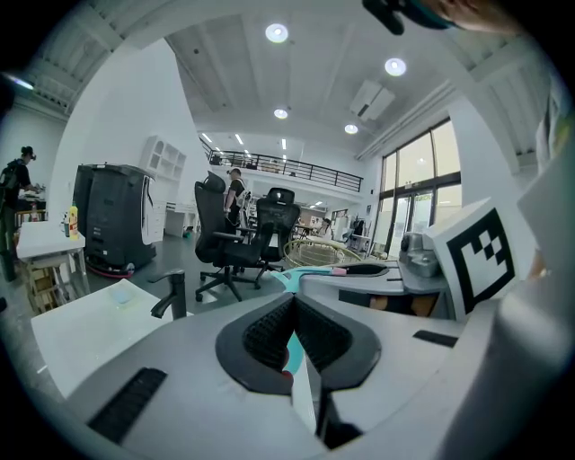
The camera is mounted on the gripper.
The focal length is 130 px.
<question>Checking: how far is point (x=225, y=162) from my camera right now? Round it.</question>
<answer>Estimated at 5.5 m.</answer>
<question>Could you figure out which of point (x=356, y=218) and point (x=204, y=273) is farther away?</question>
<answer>Point (x=356, y=218) is farther.</answer>
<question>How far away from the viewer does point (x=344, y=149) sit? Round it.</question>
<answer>Close to 5.4 m.</answer>
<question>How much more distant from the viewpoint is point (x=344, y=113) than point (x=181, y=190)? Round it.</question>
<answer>The gap is 1.4 m.</answer>
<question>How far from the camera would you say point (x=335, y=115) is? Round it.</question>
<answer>The camera is 4.2 m from point (x=335, y=115).</answer>
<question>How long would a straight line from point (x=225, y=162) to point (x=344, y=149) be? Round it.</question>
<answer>~5.4 m</answer>
